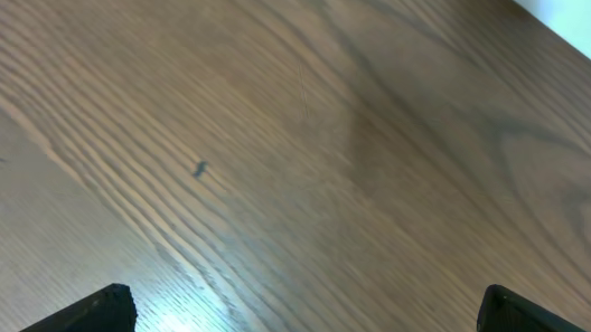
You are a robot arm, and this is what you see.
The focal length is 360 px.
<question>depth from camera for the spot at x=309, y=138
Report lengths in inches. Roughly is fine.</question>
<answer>12</answer>
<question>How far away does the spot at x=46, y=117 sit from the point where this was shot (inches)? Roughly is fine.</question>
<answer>13</answer>
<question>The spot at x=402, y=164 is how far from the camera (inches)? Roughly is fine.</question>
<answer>12</answer>
